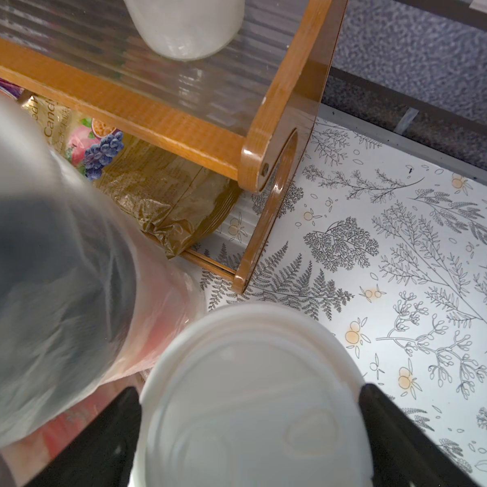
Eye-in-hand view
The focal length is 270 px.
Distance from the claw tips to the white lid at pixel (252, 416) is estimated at 0.8 cm.
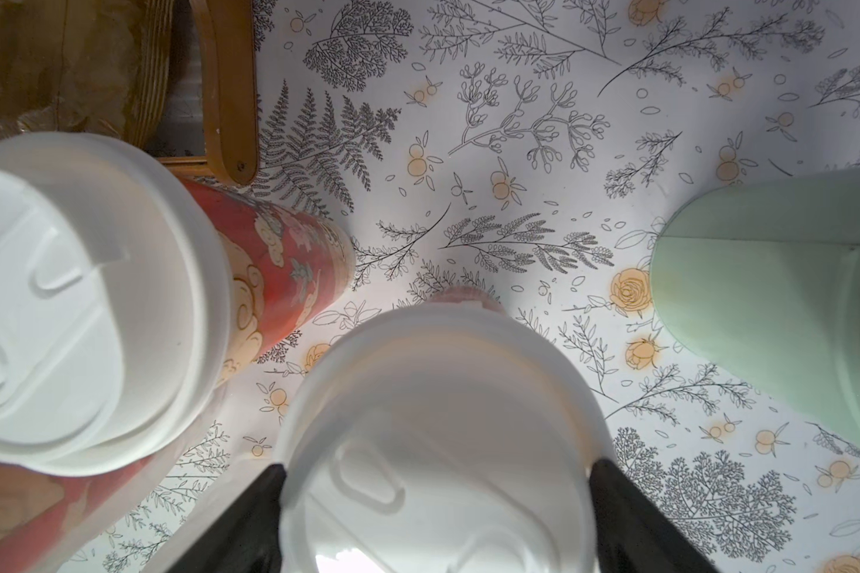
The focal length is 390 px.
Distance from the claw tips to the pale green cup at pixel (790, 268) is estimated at 14.3 cm.
